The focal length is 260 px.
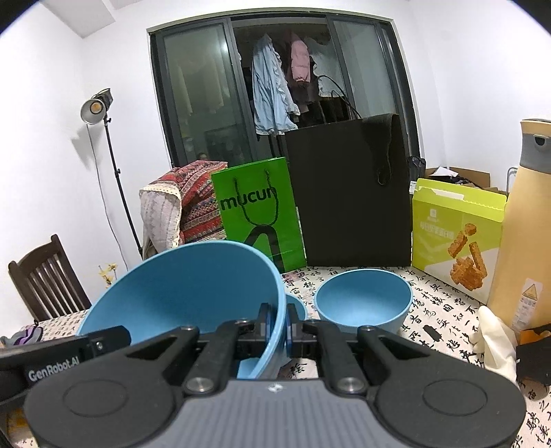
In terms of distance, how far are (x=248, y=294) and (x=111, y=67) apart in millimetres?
2280

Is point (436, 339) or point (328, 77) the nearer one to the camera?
point (436, 339)

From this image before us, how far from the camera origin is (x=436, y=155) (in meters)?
2.301

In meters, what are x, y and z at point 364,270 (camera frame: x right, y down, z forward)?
(0.156, 0.038, 0.435)

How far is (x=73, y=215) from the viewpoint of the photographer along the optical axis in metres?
1.219

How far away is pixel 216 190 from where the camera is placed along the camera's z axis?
54.7 cm

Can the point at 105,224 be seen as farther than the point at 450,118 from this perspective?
No

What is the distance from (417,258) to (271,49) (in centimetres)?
273.6

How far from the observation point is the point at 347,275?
0.441m

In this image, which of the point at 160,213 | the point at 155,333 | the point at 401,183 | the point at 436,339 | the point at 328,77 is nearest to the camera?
the point at 155,333

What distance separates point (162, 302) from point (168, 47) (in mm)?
2352

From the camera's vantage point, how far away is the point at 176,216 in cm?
100.4

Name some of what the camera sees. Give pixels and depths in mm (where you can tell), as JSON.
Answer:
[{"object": "yellow-green snack box", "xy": [458, 234], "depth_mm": 386}, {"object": "tall tan bottle", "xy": [523, 224]}, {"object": "black paper bag", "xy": [351, 193], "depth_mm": 533}, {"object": "green paper bag", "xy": [258, 217], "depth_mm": 587}, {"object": "white glove", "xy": [492, 334]}, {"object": "calligraphy tablecloth", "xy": [437, 310], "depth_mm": 386}]

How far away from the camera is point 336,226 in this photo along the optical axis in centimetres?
58.1

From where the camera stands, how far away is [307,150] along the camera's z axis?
1.766 ft

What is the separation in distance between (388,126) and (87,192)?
1876 millimetres

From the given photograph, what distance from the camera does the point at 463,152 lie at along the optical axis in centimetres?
204.0

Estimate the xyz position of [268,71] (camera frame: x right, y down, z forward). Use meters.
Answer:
(-0.090, -1.873, 2.244)
